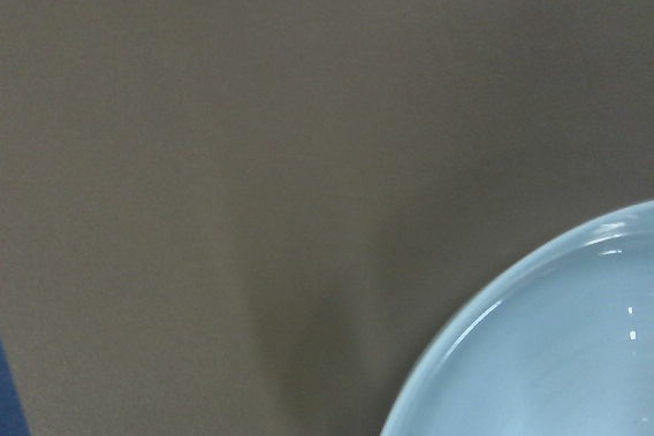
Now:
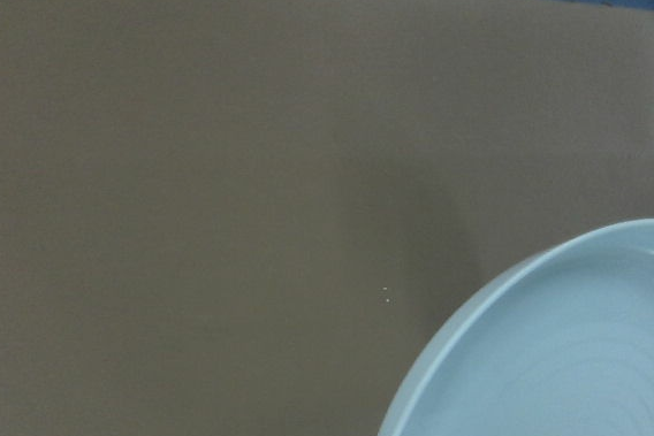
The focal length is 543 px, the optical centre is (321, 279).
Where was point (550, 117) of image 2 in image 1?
out of view
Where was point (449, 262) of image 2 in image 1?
out of view
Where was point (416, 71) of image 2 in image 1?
out of view
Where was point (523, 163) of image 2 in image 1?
out of view
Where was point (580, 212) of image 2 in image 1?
out of view
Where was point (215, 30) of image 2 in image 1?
out of view
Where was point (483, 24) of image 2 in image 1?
out of view
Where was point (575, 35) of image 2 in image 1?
out of view
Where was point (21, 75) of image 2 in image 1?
out of view
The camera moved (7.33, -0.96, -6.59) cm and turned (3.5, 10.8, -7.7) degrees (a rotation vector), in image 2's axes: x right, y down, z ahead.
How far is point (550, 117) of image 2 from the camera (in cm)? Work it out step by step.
In image 1: out of view, so can't triangulate
Depth by eye ~ 28.1 cm
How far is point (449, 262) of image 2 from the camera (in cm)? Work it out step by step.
In image 1: out of view, so can't triangulate
Depth by eye ~ 27.0 cm
